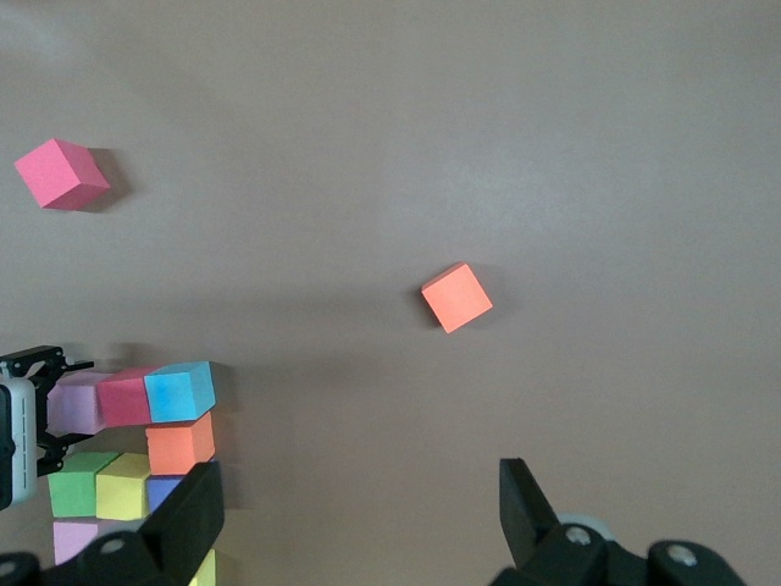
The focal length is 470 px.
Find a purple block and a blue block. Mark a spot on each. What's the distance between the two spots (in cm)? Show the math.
Purple block: pixel (75, 405), depth: about 56.7 cm
Blue block: pixel (179, 390), depth: about 57.8 cm
Offset in the image plane: about 12.5 cm
Depth offset = 57.8 - 56.7 = 1.1 cm
Straight-line distance = sqrt(offset in the image plane^2 + depth offset^2) = sqrt(12.5^2 + 1.1^2) = 12.5 cm
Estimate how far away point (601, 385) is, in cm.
61.4
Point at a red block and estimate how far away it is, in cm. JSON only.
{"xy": [123, 391], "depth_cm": 57.6}
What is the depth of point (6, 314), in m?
0.639
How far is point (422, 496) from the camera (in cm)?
64.4
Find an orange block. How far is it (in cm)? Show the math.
Pixel: (457, 298)
Opposite edges: (442, 274), (470, 320)
Span in pixels = sqrt((470 - 442)^2 + (320 - 274)^2) = 54 px
Actual span: about 6.3 cm
Distance = focal length * actual span / span in pixels = 470 * 6.3 / 54 = 54.8 cm
